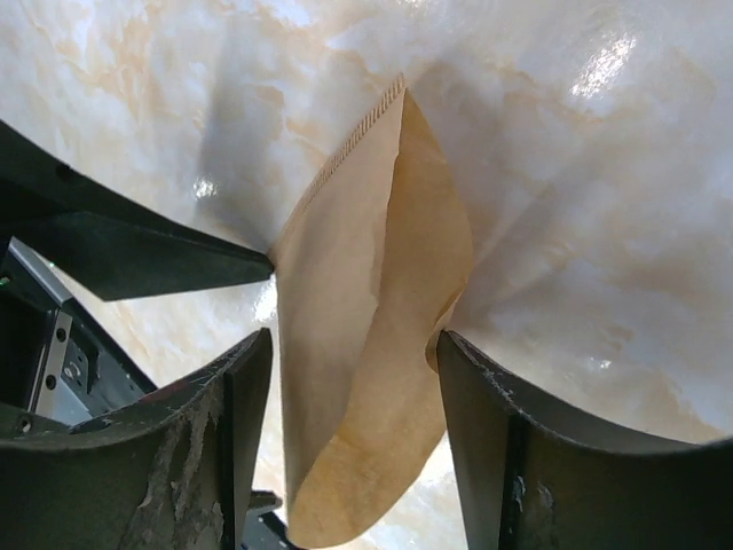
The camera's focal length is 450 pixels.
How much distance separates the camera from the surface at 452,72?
Approximately 12.2 cm.
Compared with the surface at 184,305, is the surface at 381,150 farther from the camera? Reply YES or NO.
NO.
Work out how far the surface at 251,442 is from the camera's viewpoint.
Approximately 11.8 cm.
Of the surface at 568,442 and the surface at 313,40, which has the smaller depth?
The surface at 568,442.
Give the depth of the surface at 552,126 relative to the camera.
Approximately 11.4 cm.
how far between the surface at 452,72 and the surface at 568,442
Approximately 10.0 cm.
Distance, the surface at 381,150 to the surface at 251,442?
Approximately 8.9 cm.
